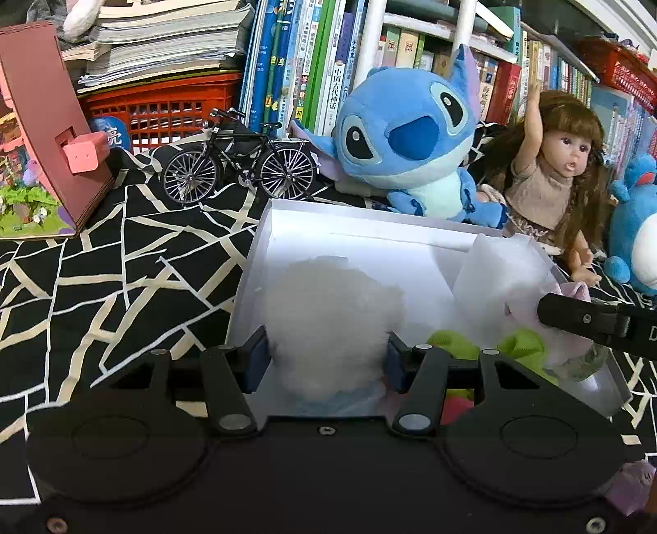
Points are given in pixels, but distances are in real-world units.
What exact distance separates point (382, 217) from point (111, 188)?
327 mm

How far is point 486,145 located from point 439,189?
0.457 ft

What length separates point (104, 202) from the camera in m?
0.292

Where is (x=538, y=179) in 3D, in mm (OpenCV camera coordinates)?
(263, -99, 305)

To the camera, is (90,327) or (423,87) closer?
(90,327)

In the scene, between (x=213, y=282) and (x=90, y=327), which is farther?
(x=213, y=282)

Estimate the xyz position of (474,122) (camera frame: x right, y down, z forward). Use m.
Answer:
(0.151, -0.140, 0.266)

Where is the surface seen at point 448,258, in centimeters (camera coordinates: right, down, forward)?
(11.8, -0.1, 28.1)

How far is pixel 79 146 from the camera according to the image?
21.7cm

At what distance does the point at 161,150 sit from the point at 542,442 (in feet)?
1.263

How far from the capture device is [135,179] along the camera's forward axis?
31.8cm

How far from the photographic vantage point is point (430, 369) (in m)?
0.084

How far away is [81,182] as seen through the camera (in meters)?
0.244

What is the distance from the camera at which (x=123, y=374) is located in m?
0.071

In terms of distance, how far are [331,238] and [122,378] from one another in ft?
0.734

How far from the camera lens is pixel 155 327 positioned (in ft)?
0.585

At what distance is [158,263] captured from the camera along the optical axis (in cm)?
22.8

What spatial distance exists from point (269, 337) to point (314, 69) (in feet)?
1.045

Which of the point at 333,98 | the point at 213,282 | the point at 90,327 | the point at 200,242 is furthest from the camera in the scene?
the point at 333,98

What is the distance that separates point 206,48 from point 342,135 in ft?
0.578

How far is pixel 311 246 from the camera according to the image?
0.270 meters

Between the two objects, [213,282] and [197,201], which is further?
[197,201]

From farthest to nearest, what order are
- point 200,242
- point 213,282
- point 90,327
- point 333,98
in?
point 333,98 → point 200,242 → point 213,282 → point 90,327
